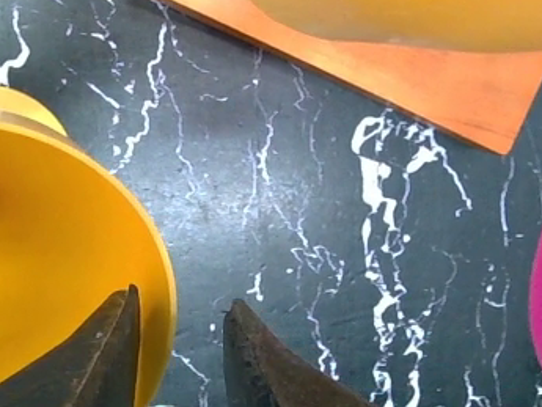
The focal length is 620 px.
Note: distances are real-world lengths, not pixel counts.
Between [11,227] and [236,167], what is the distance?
0.147 meters

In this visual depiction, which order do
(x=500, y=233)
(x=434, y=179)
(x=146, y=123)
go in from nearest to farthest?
(x=146, y=123)
(x=434, y=179)
(x=500, y=233)

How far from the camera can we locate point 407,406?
38.7 centimetres

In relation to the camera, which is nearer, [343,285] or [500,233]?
[343,285]

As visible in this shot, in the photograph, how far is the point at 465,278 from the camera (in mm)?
381

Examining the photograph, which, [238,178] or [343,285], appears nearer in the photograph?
[238,178]

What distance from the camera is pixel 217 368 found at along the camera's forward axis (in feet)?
1.076

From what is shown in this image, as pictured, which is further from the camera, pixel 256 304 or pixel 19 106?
pixel 256 304

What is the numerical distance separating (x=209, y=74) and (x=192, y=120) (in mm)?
23

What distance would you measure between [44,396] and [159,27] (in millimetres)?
224

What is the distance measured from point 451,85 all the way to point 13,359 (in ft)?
0.810

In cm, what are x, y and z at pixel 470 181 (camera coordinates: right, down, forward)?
(11.1, -1.2, 36.5)

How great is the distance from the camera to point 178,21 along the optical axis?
27.8 cm

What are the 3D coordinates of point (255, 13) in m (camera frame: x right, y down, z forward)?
(-0.007, -0.082, 0.271)

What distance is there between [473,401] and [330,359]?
4.53 inches

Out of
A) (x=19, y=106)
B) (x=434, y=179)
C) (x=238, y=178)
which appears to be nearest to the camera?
(x=19, y=106)

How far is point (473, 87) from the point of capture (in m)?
0.324

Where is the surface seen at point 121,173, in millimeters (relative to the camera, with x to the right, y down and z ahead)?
(-70, -14, 284)

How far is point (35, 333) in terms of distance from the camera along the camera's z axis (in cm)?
16.2

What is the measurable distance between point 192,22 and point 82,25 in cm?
5.0

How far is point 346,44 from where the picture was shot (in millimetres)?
292

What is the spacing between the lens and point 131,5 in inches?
10.57

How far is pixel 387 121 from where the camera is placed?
1.096 ft
